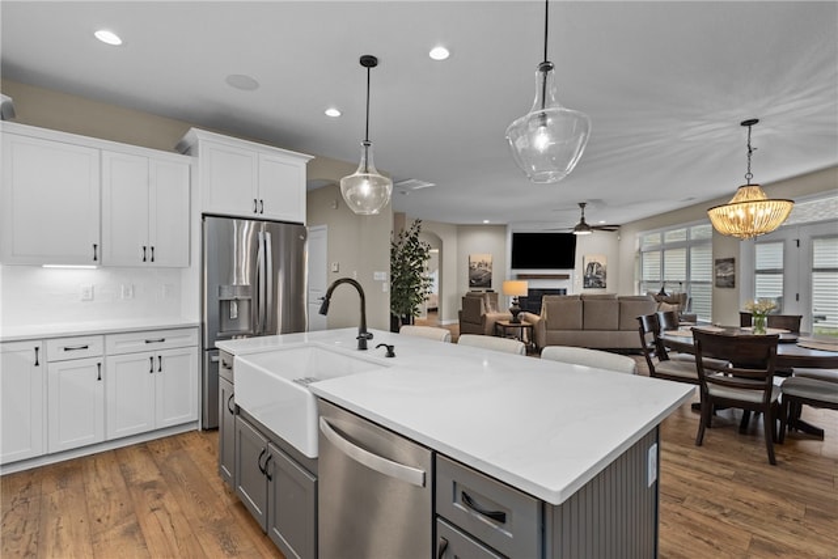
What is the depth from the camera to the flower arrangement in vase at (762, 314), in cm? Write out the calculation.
Opposite edges: (762, 299), (762, 333)
Real size parallel to the image plane ~ 29.4 cm
Apparent size = 333 - 299 = 34 px
Focal length ~ 400 px
Depth = focal length * real size / apparent size = 400 * 29.4 / 34 = 345.9 cm
